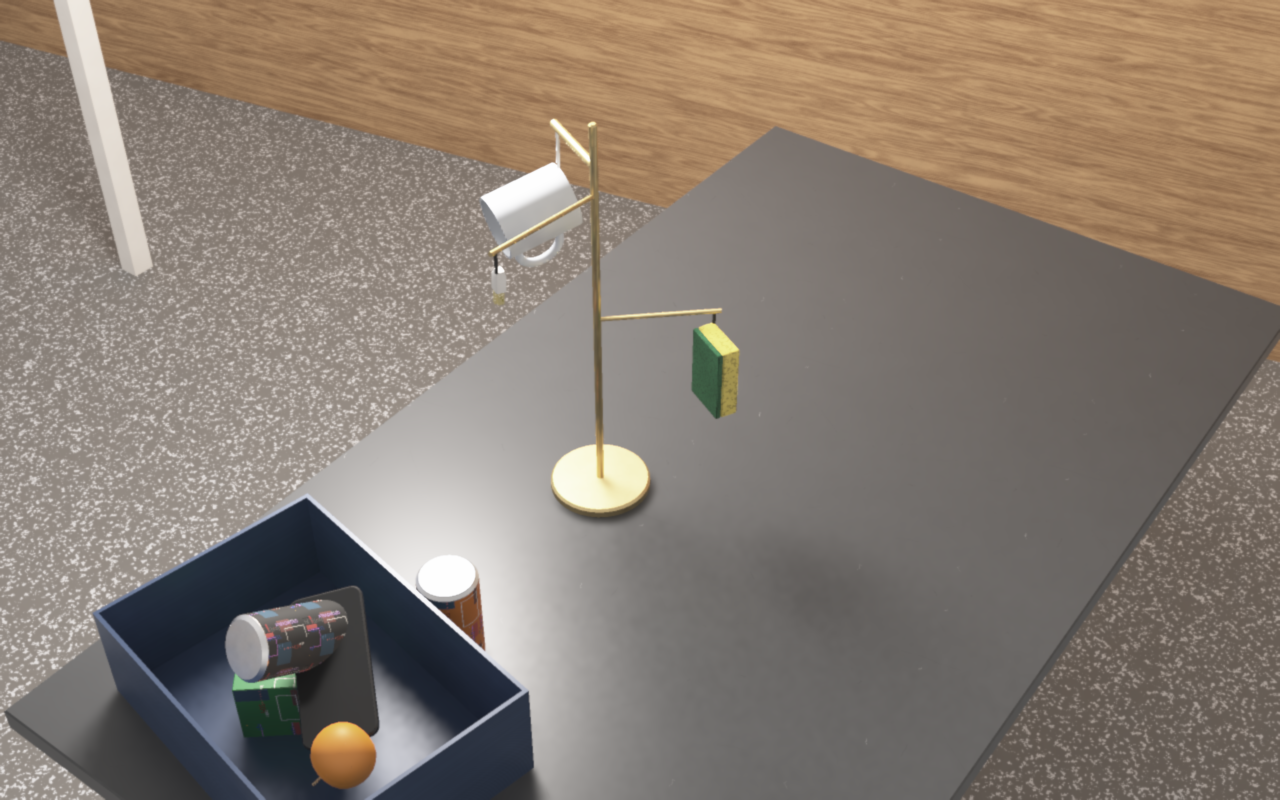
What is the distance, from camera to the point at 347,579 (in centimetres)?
175.9

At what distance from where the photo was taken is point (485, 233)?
3882mm

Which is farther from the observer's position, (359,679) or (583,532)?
(583,532)

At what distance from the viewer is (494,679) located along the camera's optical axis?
1.57 metres

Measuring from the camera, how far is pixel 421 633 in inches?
65.53

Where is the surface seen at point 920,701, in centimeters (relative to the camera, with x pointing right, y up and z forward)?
(29.7, -31.9, 167.4)

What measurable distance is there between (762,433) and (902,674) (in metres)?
0.41

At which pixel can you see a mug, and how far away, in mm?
(530,210), 1715 mm

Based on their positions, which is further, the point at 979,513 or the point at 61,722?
the point at 979,513

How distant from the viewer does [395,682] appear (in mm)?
1690

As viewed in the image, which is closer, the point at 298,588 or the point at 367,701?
the point at 367,701

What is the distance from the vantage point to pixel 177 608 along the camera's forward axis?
1.68 m

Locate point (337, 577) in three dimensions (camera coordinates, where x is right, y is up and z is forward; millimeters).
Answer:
(-340, -200, 1781)

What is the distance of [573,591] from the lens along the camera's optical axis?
5.892 feet

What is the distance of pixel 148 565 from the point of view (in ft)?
9.89

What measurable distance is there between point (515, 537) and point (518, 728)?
350 millimetres

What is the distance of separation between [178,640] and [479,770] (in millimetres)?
395

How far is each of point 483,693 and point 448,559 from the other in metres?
0.15

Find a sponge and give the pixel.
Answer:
(715, 370)
